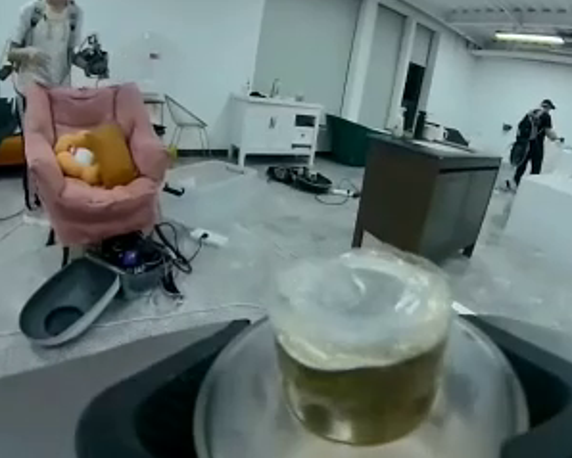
Question: From this vantage point, how far off is the surface at (198,89) (metres)?
Answer: 3.15

Question: From this vantage point, how far off is the pink chair located at (98,171) (metres)?
Answer: 1.35

Question: From this vantage point, how far off is the surface at (267,248) (metres)?
Answer: 1.81

